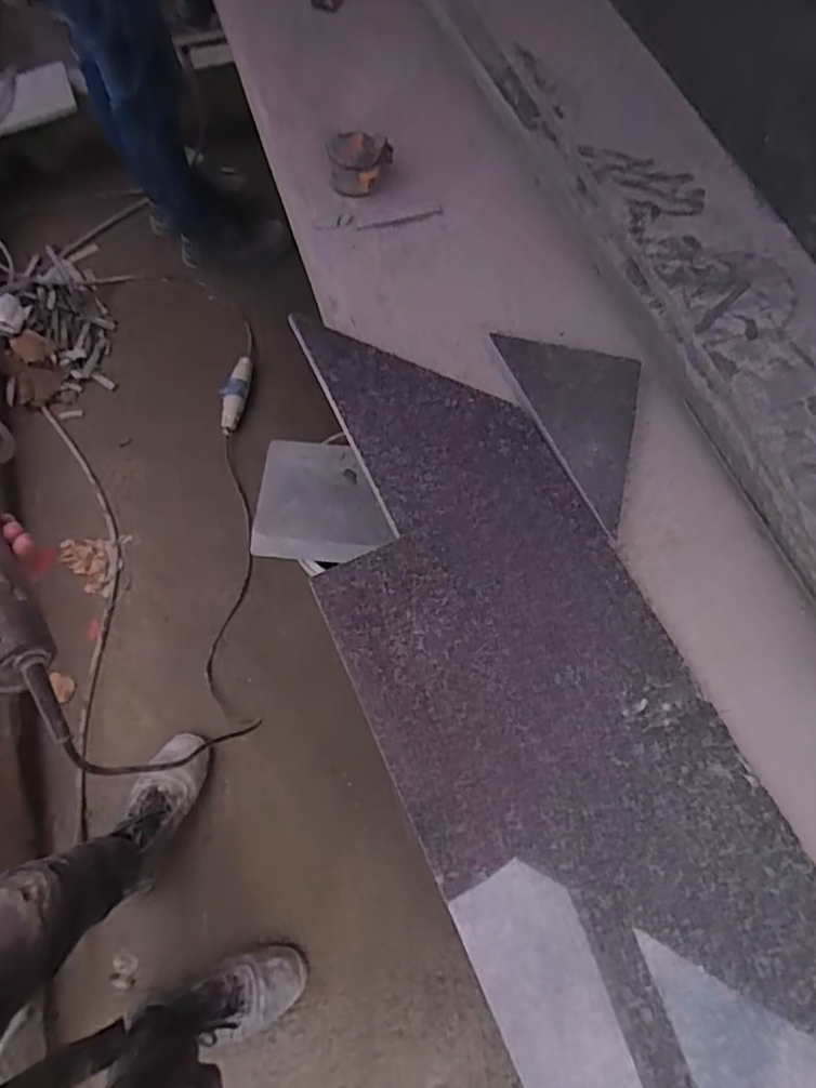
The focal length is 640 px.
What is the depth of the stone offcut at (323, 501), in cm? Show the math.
Opposite edges: (252, 536), (395, 536)
True size ≈ 23.7 cm
Size in the image = 395 - 252 = 143 px
Distance = focal length × true size / size in the image = 640 × 23.7 / 143 = 106.1 cm
